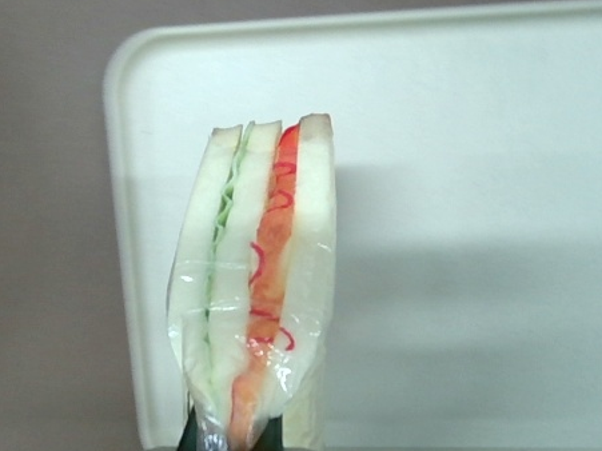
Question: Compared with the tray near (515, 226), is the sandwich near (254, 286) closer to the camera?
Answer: yes

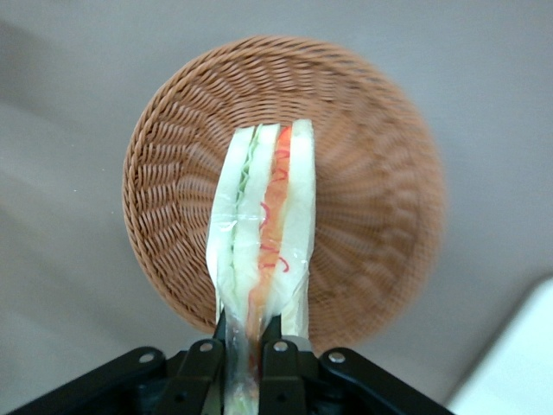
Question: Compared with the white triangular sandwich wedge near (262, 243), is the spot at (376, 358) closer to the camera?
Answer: no

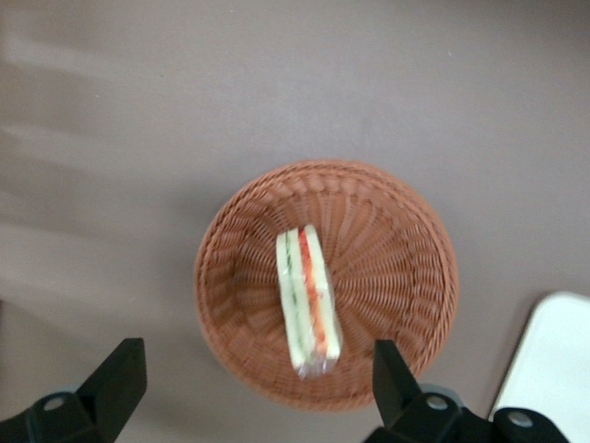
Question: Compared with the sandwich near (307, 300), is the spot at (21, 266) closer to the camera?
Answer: no

